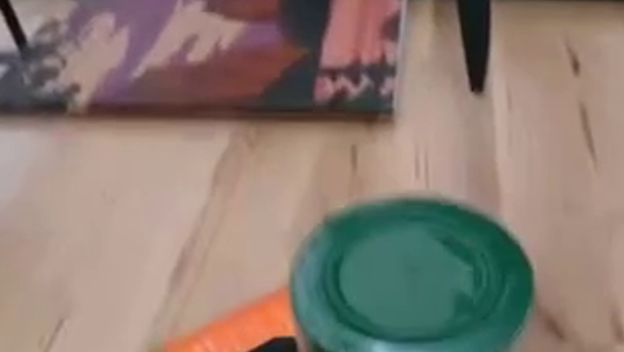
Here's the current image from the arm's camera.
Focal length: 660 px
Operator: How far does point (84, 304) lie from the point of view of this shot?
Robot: Approximately 0.265 meters.
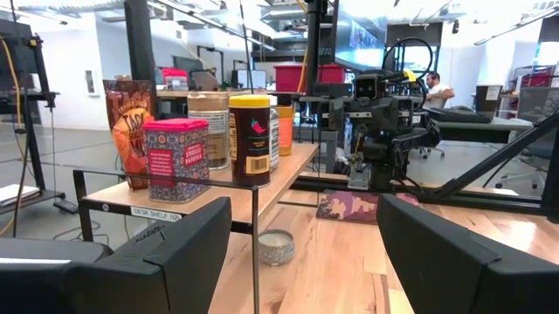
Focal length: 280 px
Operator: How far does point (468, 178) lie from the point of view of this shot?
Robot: Approximately 0.643 meters.
